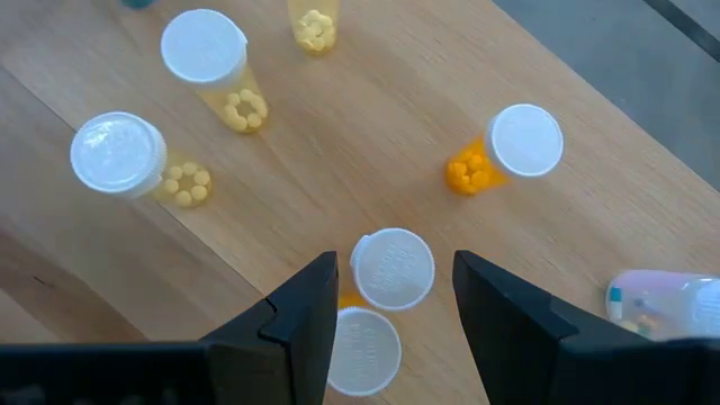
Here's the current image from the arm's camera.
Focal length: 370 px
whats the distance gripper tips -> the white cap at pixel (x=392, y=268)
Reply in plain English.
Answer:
Straight-line range from the fingertips to the white cap at pixel (x=392, y=268): 0.7cm.
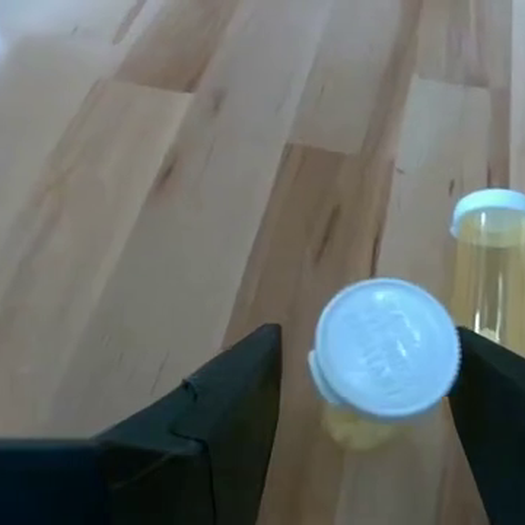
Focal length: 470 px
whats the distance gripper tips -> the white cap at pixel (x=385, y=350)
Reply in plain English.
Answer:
Straight-line range from the fingertips to the white cap at pixel (x=385, y=350): 2.7cm.
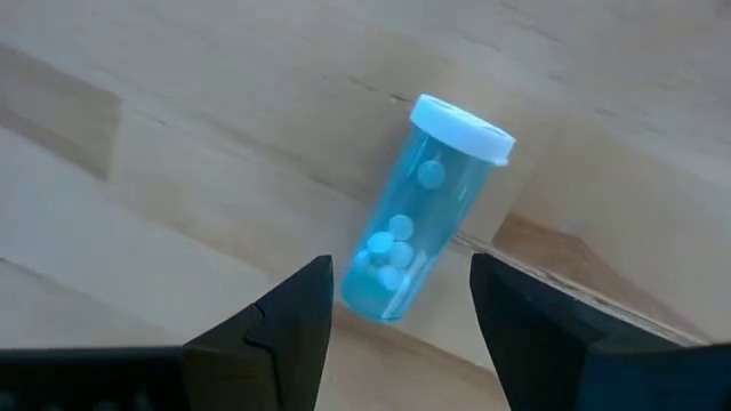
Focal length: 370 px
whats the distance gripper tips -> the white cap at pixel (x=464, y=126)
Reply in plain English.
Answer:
Straight-line range from the fingertips to the white cap at pixel (x=464, y=126): 4.5cm.
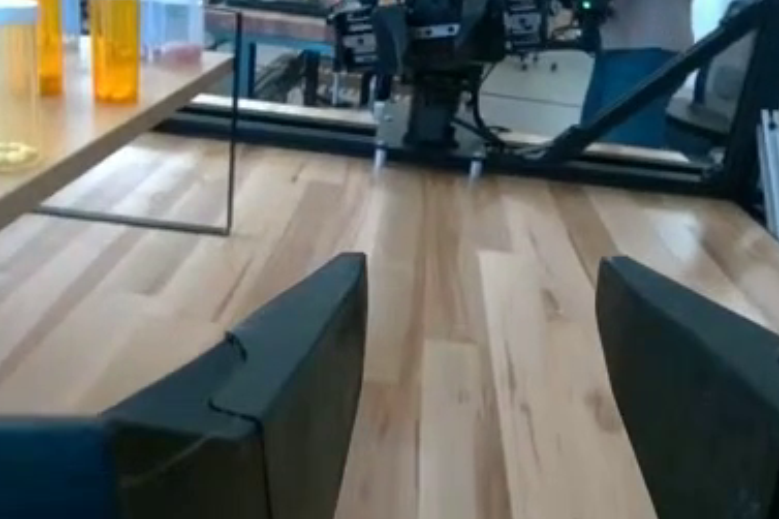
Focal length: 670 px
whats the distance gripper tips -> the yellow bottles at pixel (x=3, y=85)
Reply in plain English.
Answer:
Straight-line range from the fingertips to the yellow bottles at pixel (x=3, y=85): 21.6cm.
